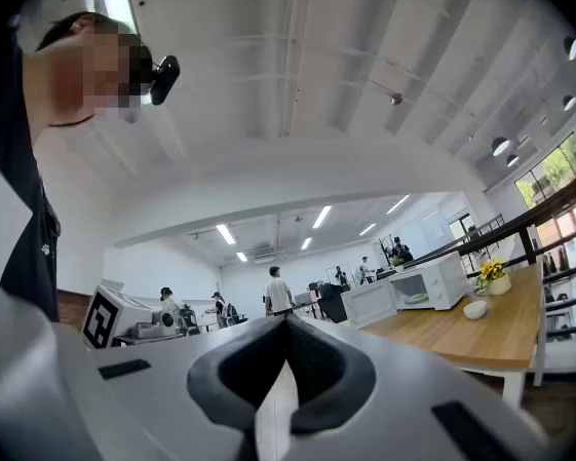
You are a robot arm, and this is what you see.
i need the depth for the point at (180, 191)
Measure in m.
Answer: 1.84 m.
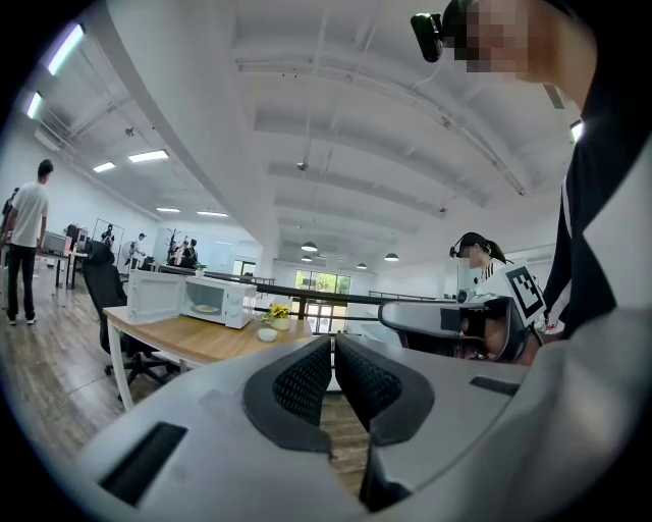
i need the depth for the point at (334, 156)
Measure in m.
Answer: 2.92 m.
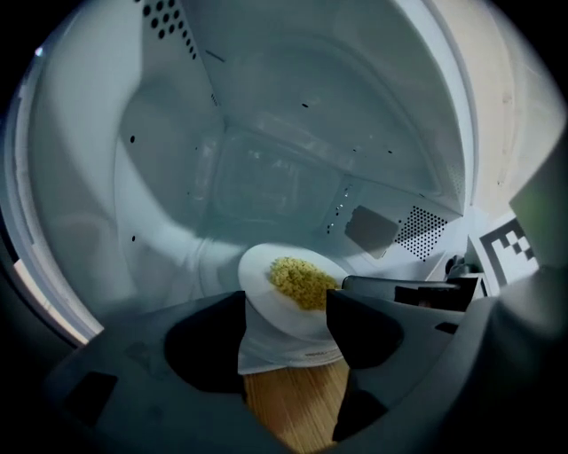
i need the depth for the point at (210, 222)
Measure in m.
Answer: 0.22 m.
